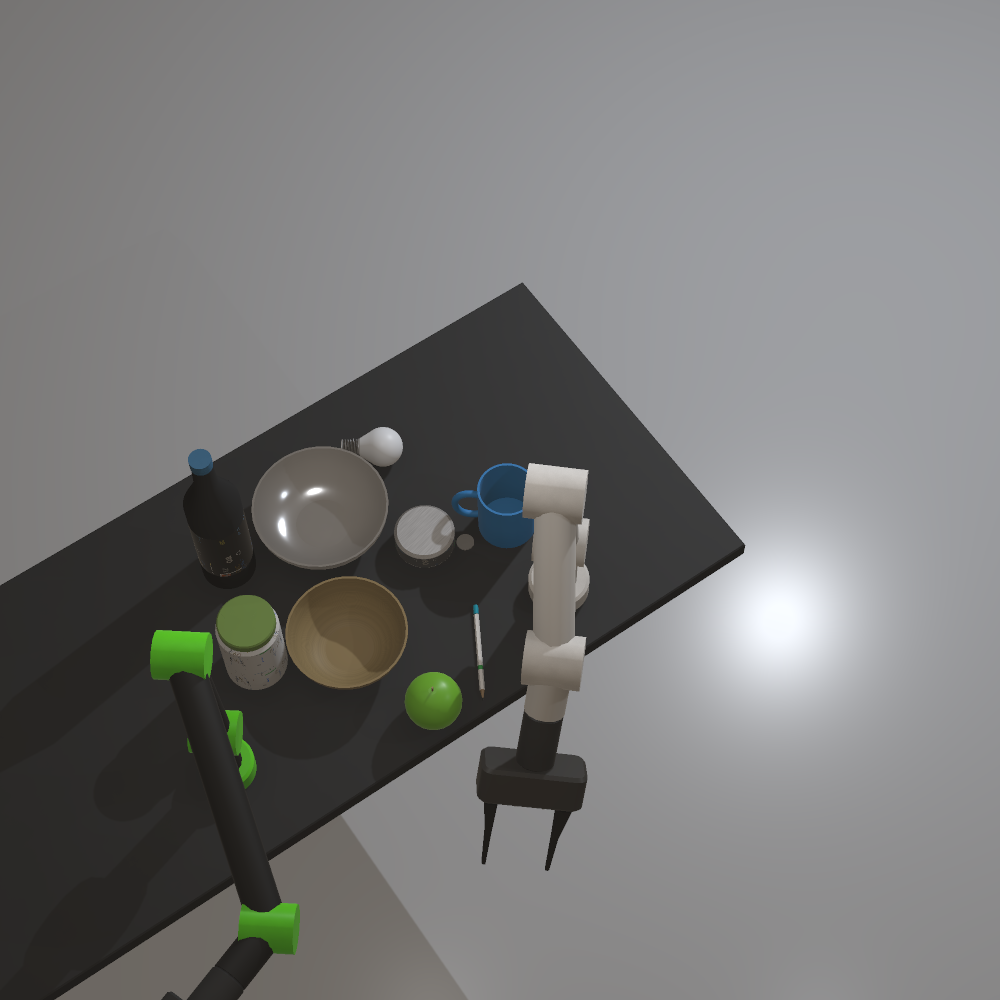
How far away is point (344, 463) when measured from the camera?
285.2cm

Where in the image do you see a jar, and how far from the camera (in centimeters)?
(251,642), 260.9 centimeters

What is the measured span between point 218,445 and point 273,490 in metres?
0.923

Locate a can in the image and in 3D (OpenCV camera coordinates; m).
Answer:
(424,536), at (-0.105, 0.051, 2.796)

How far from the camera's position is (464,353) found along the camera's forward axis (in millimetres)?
2981

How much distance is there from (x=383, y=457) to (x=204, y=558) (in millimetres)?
300

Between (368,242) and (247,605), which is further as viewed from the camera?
(368,242)

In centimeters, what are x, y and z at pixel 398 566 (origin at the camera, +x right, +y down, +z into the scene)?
(-14.2, 9.3, 281.3)

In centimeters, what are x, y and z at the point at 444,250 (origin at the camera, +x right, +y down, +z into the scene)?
(-10.9, -49.1, 394.3)

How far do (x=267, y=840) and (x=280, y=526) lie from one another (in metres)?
0.459

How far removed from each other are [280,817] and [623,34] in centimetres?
216.7

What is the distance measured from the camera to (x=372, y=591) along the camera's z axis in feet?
9.014

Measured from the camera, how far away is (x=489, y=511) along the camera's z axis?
2.745 metres

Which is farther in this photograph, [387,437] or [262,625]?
[387,437]

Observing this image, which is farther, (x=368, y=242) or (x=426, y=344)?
(x=368, y=242)

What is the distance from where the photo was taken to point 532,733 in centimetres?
238.9

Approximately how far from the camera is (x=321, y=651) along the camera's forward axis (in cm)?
274.6

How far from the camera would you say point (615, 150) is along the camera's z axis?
4.058m

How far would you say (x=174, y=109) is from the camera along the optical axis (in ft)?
13.502
